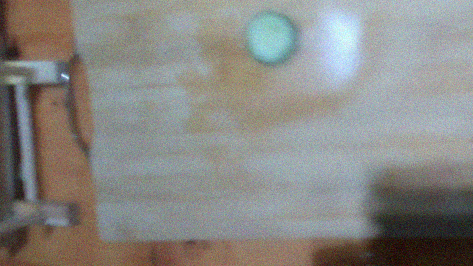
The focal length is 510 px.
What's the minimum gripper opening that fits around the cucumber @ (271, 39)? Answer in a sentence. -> The estimated width of the cucumber @ (271, 39) is 4.0 centimeters.
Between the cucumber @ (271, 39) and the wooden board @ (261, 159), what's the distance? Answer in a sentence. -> A straight line from the cucumber @ (271, 39) to the wooden board @ (261, 159) would be 9.7 centimeters long.
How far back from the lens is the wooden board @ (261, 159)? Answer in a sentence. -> The range from the camera to the wooden board @ (261, 159) is 42.2 centimeters.
